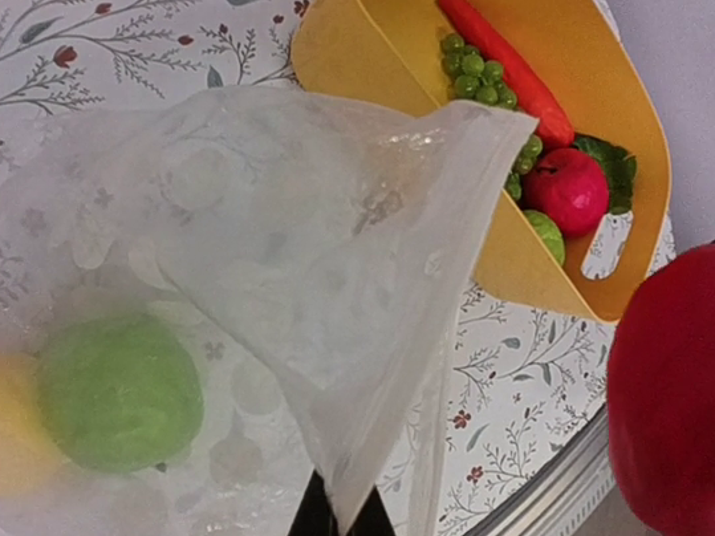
[request] Tell which is farther away: pixel (73, 349) or pixel (311, 511).
[reply] pixel (73, 349)
[request] I'd like the distance from the camera to pixel (540, 92). Answer in inches. Just the number.
[reply] 13.9
[request] Please determine whether pixel (170, 5) is closer to the camera than pixel (21, 491).
[reply] No
